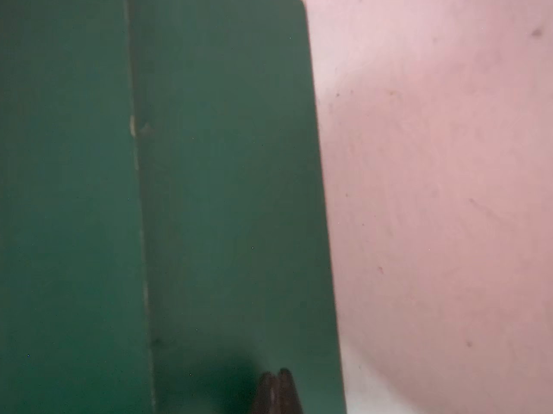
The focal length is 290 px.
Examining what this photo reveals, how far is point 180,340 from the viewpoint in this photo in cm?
7.8

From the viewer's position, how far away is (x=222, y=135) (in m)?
0.096

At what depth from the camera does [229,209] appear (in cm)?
9.4

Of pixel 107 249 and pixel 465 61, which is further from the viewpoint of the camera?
pixel 465 61

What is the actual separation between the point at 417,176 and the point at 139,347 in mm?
95

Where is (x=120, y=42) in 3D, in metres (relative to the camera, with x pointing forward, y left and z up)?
(0.074, 0.038, 0.037)

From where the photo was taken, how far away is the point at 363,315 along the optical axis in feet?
0.366

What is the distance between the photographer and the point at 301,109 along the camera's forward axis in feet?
0.408

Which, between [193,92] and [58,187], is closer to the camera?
[58,187]

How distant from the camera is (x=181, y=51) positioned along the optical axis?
3.44 inches

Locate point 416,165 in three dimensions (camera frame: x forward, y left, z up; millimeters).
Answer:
(98, -47, 13)

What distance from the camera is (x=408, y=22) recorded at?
0.329 feet

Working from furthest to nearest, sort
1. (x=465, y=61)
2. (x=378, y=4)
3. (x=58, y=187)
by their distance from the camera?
1. (x=378, y=4)
2. (x=465, y=61)
3. (x=58, y=187)

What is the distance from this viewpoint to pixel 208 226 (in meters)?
0.087

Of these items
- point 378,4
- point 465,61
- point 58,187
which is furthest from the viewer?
point 378,4

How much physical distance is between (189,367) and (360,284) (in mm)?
68

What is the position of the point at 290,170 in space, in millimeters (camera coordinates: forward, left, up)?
(115, -5, 13)

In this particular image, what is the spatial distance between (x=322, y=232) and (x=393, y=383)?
59 mm

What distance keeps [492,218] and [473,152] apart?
19 mm

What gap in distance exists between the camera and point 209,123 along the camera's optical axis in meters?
0.092

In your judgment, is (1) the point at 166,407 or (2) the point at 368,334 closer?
(1) the point at 166,407

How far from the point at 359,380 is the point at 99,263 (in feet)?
0.335
